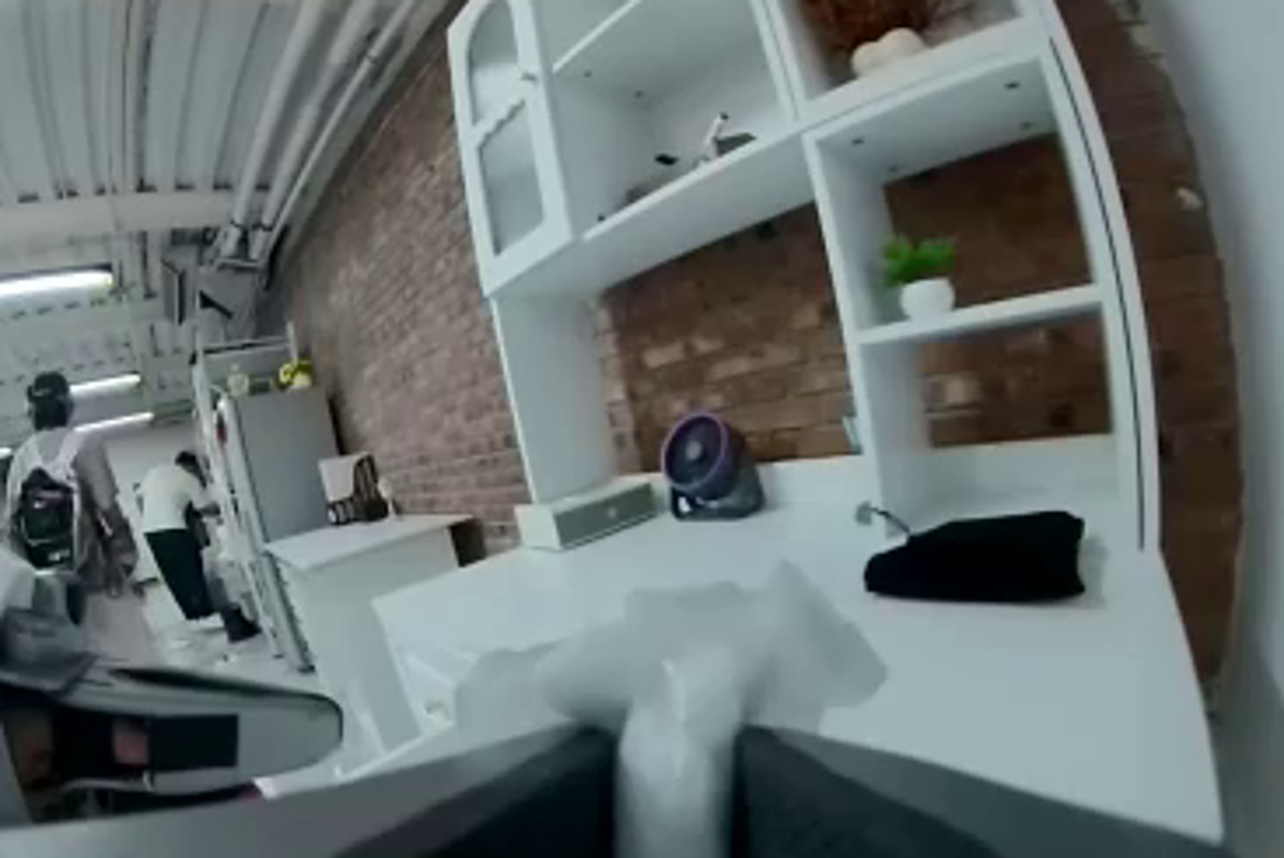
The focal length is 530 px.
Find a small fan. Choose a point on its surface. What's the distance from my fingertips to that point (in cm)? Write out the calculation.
Where the fingertips would meet: pixel (644, 709), depth ≈ 10.7 cm
Small fan: pixel (711, 471), depth ≈ 88.7 cm
Forward = object depth - fingertip depth = 88.7 - 10.7 = 78.0 cm
Right of the fingertips ≈ 6.5 cm
Down from the fingertips ≈ -3.6 cm
Straight-line distance = √(forward² + right² + down²) = √(78.0² + 6.5² + (-3.6)²) = 78.4 cm
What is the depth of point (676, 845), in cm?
9.6
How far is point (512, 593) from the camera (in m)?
0.743
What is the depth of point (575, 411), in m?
1.140
